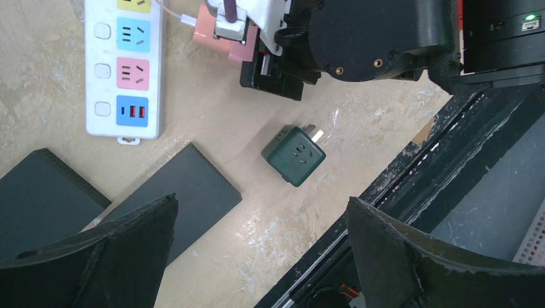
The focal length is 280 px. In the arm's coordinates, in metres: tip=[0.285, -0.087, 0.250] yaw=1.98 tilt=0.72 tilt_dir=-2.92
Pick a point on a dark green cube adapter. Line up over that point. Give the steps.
Dark green cube adapter: at (292, 153)
Going straight down, the gripper lands at: (240, 149)
Gap right in the image: about 0.059 m
Gap up in the image: about 0.001 m
Image right, in the arm's axes = (cos(yaw), sin(yaw)) = (cos(1.98), sin(1.98)) = (-0.398, 0.917)
Image up, in the arm's axes = (-sin(yaw), cos(yaw)) = (-0.917, -0.398)
Move = gap right * image right + gap up * image up = 0.059 * (-0.398, 0.917) + 0.001 * (-0.917, -0.398) = (-0.024, 0.054) m
Target = tip + move = (0.285, -0.087) + (-0.024, 0.054) = (0.261, -0.033) m
Distance to move = sqrt((-0.024)^2 + 0.054^2) = 0.059 m
Lined up before the move (within 0.02 m)? 0.059 >= 0.02, so no
